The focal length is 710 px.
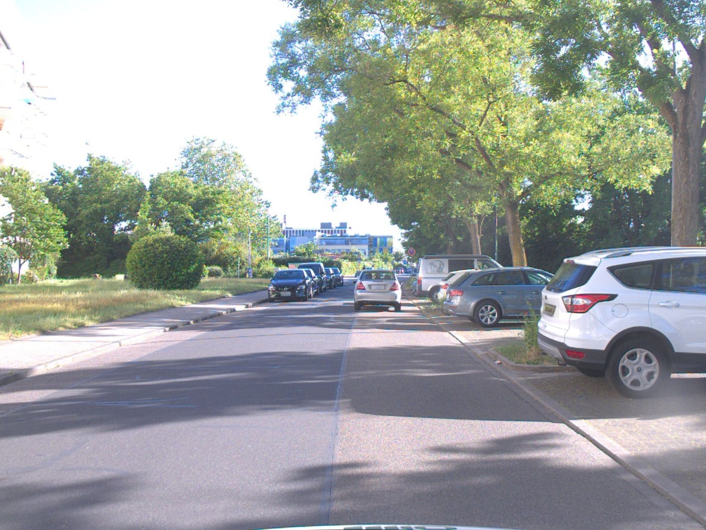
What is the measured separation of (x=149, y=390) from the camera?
875 centimetres

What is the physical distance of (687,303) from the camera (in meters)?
8.32

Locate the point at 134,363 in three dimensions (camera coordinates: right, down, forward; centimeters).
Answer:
(-349, 149, 1144)

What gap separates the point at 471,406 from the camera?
7805 mm

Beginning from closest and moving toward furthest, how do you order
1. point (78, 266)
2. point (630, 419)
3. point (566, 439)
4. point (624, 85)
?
point (566, 439)
point (630, 419)
point (624, 85)
point (78, 266)

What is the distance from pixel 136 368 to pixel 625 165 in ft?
53.0

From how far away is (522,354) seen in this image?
11327 mm

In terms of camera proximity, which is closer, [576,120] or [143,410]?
[143,410]

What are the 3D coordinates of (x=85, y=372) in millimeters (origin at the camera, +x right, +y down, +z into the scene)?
(-3895, 1490, 10452)

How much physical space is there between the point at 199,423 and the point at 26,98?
53367 millimetres

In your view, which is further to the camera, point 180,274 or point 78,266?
point 78,266

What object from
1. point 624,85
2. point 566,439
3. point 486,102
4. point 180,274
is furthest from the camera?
point 180,274

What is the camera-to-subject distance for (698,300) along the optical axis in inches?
328

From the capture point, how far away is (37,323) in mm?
16143

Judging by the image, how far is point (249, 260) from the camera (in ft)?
252

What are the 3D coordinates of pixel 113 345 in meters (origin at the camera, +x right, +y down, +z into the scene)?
(-4.74, 1.52, 14.16)

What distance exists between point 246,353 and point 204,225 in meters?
64.9

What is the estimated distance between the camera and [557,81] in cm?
1114

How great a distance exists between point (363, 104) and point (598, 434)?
2199 centimetres

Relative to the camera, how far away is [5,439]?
6382 mm

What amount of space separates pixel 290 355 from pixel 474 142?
12431mm

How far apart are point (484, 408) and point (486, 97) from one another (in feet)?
48.6
